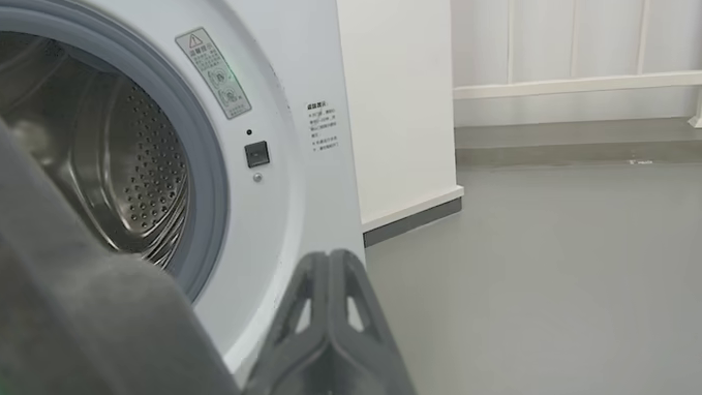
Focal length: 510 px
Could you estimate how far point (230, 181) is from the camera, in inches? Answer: 18.9 inches
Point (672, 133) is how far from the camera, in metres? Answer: 1.709 metres
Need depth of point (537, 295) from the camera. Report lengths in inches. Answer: 40.4 inches
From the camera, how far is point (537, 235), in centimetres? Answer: 126.1 centimetres
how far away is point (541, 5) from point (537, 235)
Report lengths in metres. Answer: 0.885 metres
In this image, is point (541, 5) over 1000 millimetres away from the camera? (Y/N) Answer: Y
